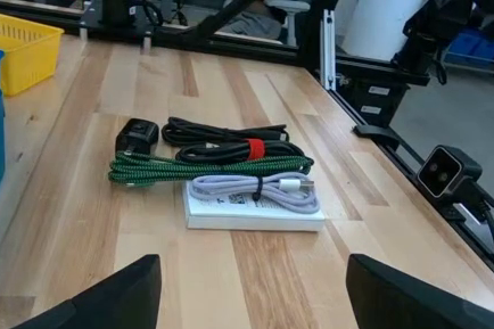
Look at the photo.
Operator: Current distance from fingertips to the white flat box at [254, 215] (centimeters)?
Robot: Something like 21.5 cm.
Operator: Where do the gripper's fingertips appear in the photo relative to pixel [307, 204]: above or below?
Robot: In the photo, the gripper's fingertips are below pixel [307, 204].
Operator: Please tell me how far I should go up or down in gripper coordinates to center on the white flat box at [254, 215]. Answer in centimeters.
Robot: Go 6.2 cm down.
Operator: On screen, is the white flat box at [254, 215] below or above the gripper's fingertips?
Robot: In the camera image, the white flat box at [254, 215] is above the gripper's fingertips.
